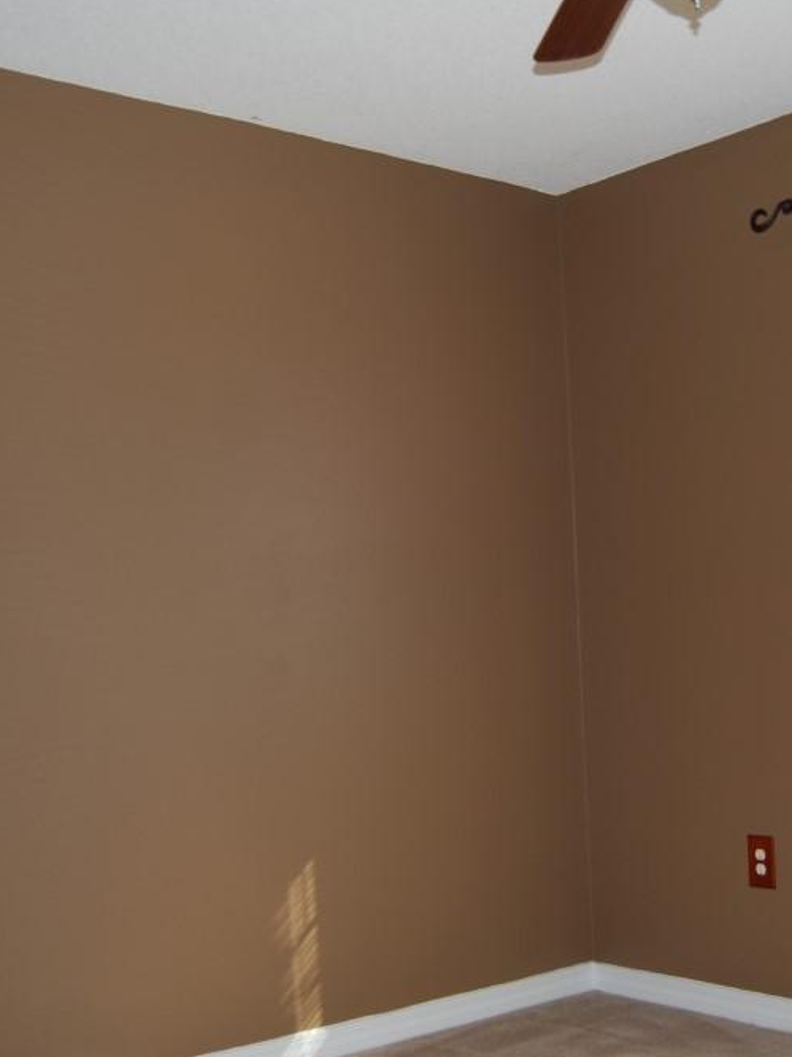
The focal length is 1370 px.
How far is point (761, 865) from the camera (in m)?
3.575
